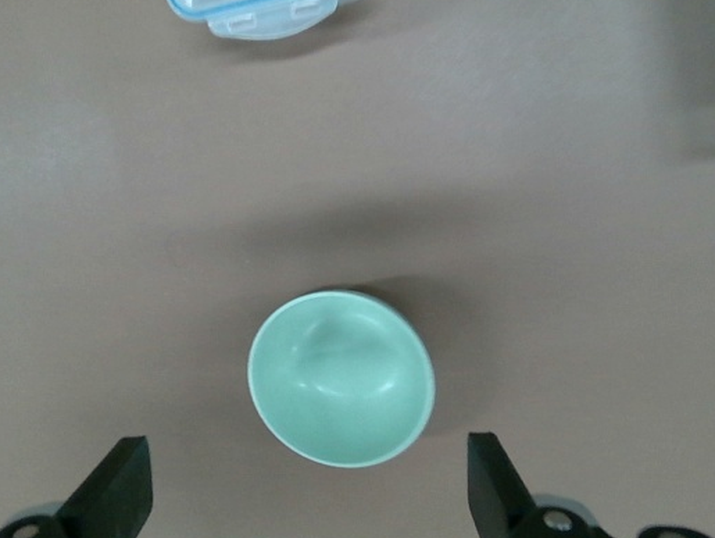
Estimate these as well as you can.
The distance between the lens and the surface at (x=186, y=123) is 416 millimeters.
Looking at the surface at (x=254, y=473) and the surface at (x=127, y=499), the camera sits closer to the surface at (x=127, y=499).
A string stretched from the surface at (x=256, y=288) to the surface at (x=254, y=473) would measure 173 millimeters.
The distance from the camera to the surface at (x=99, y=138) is 432 millimeters.
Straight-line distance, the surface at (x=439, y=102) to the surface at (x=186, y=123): 197 millimeters.
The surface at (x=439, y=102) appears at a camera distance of 381 millimeters.
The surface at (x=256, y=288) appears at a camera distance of 442 millimeters.
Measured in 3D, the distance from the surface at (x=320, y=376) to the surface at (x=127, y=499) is 314 millimeters.
